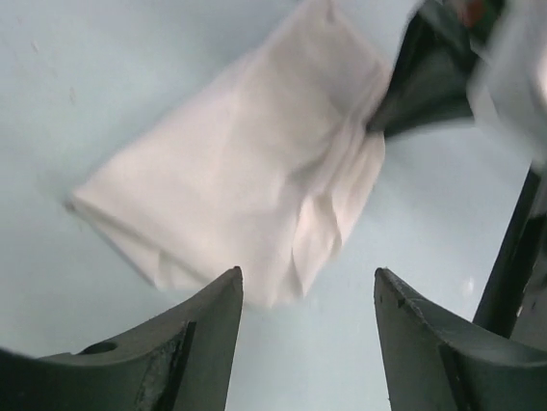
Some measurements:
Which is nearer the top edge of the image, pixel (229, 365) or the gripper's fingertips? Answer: the gripper's fingertips
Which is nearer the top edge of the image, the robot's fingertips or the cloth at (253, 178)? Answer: the cloth at (253, 178)
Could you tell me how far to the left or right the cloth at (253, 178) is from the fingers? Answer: 3.2cm to the left
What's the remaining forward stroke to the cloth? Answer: 8.6cm
